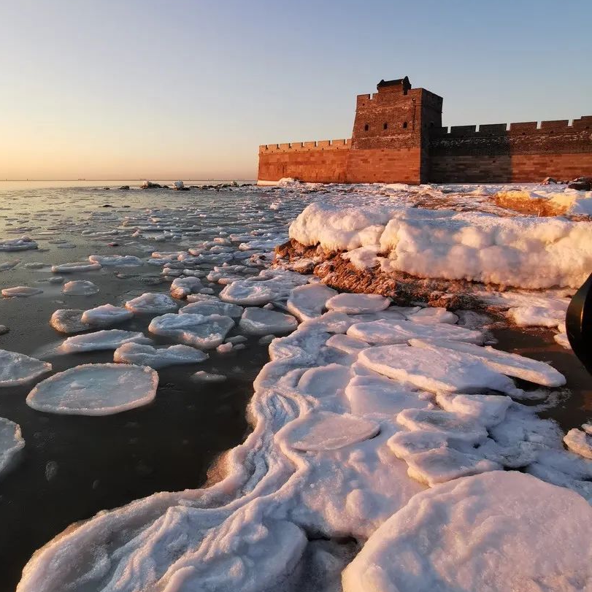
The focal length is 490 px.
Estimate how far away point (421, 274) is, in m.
5.258
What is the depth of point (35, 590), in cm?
204.5
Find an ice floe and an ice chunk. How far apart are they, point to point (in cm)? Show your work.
Ice floe: at (95, 390), depth: about 352.8 cm
Ice chunk: at (434, 368), depth: about 349.2 cm
Difference in the image plane: about 242.1 cm
Depth difference = 352.8 - 349.2 = 3.6 cm
Distance = sqrt(difference in the image plane^2 + depth difference^2) = sqrt(242.1^2 + 3.6^2) = 242.1 cm
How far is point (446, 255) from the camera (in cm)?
517.2
